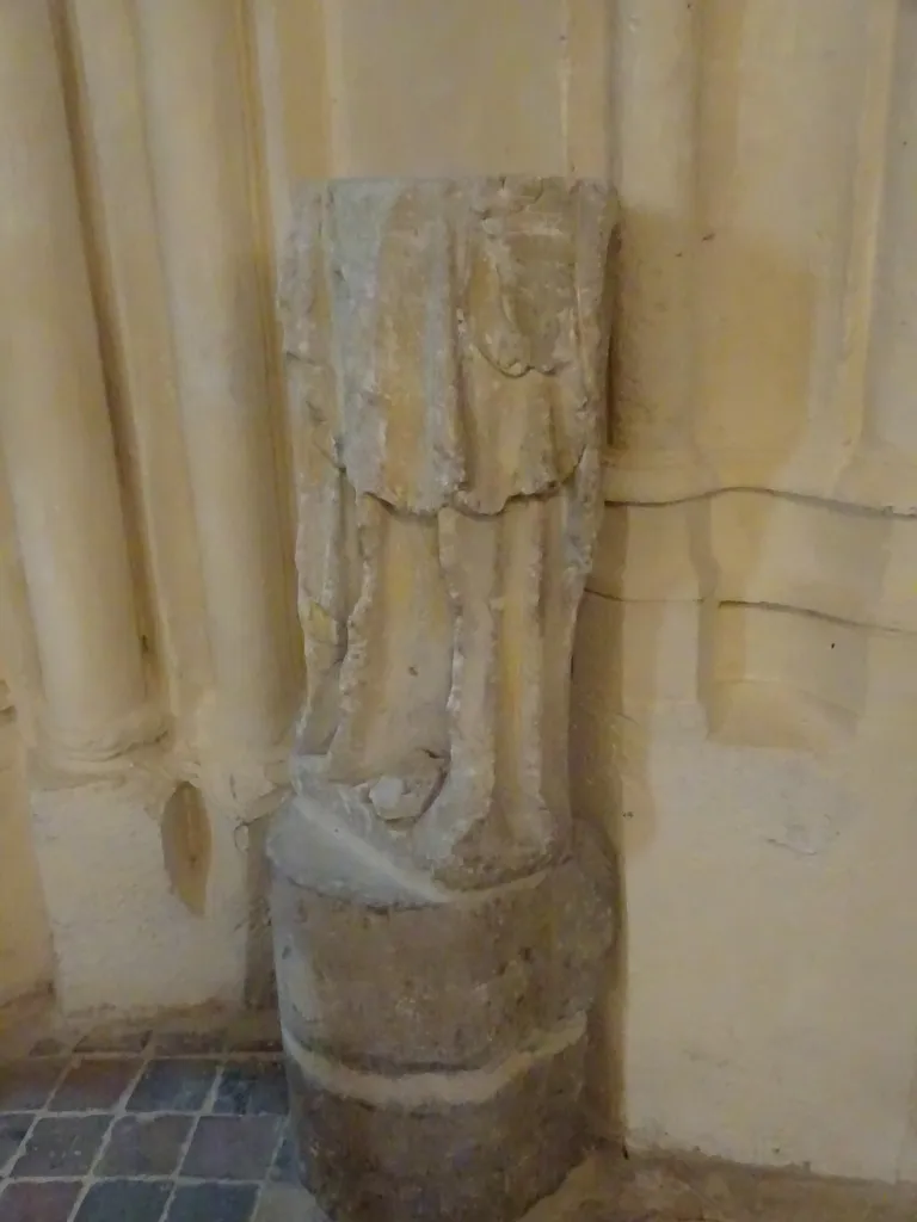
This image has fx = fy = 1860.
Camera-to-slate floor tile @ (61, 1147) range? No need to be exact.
2.5 metres

